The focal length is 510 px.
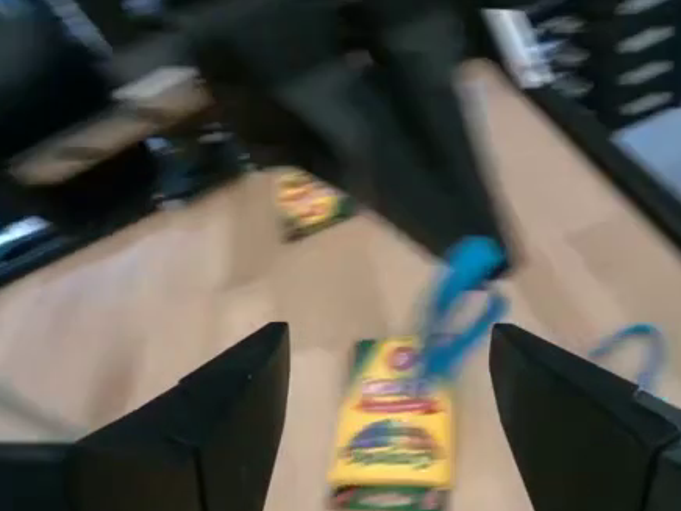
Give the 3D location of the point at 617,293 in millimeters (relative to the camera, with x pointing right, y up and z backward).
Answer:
(175, -24, -317)

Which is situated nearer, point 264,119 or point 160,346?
point 264,119

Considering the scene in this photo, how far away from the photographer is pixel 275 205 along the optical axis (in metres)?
0.548

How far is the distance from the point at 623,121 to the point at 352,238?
1.389 ft

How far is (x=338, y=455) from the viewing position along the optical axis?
0.310 meters

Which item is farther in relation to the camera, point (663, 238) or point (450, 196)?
point (663, 238)

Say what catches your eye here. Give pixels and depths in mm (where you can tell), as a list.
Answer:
- crayon box (392, 425): 307 mm
- band (459, 305)

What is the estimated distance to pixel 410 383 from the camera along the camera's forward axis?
1.057 feet

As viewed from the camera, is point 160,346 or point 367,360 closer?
point 367,360

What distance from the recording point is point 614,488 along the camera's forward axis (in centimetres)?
6.5

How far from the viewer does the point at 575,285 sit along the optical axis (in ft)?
1.093

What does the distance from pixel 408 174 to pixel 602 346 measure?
24.6 centimetres

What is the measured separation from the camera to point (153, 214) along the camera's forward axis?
2.124 ft

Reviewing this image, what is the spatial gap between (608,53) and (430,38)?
22.87 inches

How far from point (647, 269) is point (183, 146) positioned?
1.652 ft

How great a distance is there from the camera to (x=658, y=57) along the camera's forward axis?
59.2 centimetres

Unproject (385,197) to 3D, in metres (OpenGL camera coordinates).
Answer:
(0.010, 0.013, -0.115)

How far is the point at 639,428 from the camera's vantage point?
6.3cm
